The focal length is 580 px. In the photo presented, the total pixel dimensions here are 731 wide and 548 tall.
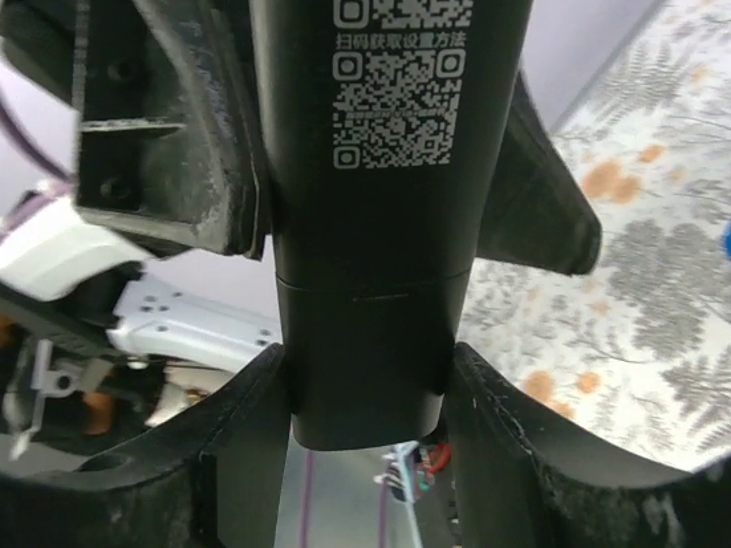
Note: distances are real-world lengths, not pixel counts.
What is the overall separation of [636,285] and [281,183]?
43.5cm

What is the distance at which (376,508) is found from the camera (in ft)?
2.028

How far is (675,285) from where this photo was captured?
1.414ft

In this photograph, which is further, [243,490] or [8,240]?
[8,240]

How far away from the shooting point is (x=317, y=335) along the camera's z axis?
0.119 meters

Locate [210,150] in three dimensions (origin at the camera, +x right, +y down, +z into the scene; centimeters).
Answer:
(-2.8, -2.2, 10.3)

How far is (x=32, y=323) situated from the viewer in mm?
468

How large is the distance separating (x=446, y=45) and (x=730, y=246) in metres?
0.370

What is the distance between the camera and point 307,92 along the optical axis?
0.289ft

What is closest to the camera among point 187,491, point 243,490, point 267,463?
point 187,491

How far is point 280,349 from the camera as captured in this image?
13.6 cm

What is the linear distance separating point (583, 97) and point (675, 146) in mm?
216

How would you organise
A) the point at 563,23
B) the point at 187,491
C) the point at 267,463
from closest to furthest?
the point at 187,491 < the point at 267,463 < the point at 563,23

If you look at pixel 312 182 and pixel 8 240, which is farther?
pixel 8 240

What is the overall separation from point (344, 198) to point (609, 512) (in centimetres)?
6.7

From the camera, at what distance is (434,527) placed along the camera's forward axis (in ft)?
1.720

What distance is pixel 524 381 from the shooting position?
1.709 ft

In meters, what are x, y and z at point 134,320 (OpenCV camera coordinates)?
(-0.197, 0.040, 0.489)

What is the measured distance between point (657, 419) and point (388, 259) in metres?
0.361

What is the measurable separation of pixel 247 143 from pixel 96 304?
1.438 feet

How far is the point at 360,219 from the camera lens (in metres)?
0.103

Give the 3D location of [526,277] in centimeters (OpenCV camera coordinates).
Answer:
(16.5, 0.4, 58.9)

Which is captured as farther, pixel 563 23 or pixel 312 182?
pixel 563 23
